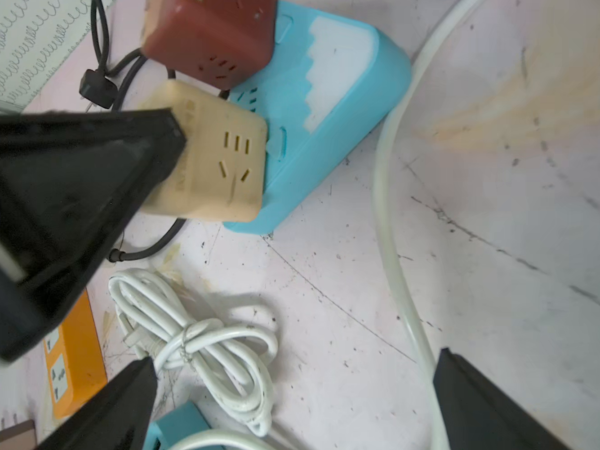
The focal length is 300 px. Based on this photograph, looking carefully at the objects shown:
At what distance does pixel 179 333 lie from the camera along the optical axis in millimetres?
211

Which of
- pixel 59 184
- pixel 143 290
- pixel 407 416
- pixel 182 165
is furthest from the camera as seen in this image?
pixel 143 290

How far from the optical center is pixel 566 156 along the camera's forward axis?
131 mm

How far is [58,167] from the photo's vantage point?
93 millimetres

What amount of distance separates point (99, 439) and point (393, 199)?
0.494ft

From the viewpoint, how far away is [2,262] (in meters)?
0.08

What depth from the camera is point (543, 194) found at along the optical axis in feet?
0.44

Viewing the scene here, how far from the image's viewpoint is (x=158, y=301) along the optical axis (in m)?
0.23

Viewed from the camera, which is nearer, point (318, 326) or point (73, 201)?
point (73, 201)

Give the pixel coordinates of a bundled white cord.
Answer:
[200, 339]

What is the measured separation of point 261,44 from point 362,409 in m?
0.20

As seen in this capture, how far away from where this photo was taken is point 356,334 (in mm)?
176

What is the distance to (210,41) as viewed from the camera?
14.9cm

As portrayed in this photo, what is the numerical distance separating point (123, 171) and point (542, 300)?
0.18 metres

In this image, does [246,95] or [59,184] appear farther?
[246,95]

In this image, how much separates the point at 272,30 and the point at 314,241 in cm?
12.0

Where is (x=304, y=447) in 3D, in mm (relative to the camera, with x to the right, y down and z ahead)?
(2, 123, 190)

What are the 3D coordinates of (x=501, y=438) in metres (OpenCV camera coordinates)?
(0.045, 0.044, 0.072)
